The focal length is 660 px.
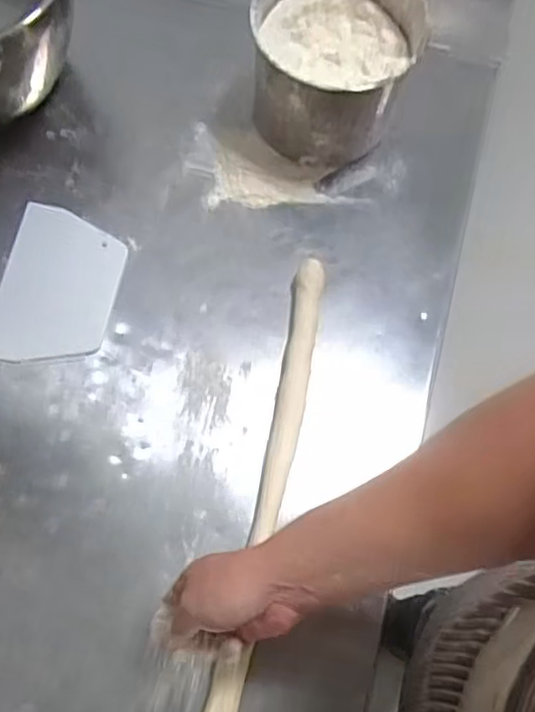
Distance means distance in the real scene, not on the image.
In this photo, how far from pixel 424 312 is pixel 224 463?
28.4cm

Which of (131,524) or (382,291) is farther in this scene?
(382,291)

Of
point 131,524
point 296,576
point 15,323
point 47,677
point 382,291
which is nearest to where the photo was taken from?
point 296,576

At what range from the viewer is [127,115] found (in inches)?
35.99

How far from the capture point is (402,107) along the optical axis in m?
0.931

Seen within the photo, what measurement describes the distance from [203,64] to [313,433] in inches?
18.52

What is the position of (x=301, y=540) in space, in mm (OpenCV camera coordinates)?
(24, 131, 442)

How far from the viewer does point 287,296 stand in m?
0.756

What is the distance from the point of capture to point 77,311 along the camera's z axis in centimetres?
71.8

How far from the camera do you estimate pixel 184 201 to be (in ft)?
2.638

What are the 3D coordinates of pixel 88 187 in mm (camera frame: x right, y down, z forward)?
(-210, -182, 803)

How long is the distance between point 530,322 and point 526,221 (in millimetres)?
275

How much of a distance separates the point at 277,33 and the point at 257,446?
45.0 centimetres

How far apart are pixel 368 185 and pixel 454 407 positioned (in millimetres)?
1279

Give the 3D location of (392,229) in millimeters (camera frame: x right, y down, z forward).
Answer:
(136, -129, 818)

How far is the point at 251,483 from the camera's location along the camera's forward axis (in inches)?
25.43

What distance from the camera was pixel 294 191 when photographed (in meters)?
0.817

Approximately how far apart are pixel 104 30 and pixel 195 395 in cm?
49.1

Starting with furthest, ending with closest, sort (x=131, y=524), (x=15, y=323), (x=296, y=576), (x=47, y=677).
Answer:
1. (x=15, y=323)
2. (x=131, y=524)
3. (x=47, y=677)
4. (x=296, y=576)

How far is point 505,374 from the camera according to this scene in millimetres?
2001

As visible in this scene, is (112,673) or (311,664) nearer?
(112,673)

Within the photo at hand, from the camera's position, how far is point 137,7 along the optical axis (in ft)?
2.969

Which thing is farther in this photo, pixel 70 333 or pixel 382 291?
pixel 382 291
